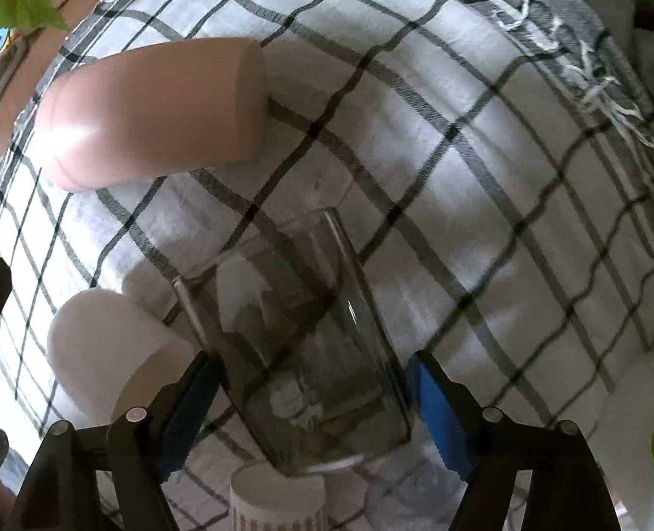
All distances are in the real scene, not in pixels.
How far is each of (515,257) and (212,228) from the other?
0.160 metres

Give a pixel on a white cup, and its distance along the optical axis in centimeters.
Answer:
(111,354), 9.2 centimeters

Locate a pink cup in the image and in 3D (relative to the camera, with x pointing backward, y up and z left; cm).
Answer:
(155, 114), at (-8.9, 5.9, 6.5)

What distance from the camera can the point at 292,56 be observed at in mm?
137

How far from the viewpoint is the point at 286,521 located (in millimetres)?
99

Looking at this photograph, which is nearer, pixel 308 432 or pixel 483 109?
pixel 308 432

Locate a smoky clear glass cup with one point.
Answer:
[304, 354]

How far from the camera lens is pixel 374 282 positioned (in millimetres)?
140

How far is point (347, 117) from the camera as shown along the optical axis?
5.39 inches

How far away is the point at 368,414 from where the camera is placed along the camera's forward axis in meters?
0.093

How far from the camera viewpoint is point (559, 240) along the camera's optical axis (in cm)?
13.2

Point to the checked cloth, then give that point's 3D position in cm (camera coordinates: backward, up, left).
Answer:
[429,147], at (-13.5, 5.9, -5.2)

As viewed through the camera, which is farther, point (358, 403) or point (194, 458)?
point (194, 458)

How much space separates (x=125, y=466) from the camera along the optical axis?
4.5 cm

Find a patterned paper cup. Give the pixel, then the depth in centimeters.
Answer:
[280,522], 9.8 centimeters

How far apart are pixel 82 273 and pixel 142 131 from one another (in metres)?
0.123

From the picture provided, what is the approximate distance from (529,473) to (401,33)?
30.8 cm

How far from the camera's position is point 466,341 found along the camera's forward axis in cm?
13.9

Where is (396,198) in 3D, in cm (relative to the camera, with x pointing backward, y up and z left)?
(-13.8, 3.2, -3.4)

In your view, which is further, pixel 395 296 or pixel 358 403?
pixel 395 296

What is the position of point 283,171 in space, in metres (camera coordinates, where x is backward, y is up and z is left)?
(-0.141, 0.047, 0.021)

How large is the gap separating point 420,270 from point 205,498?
214 mm
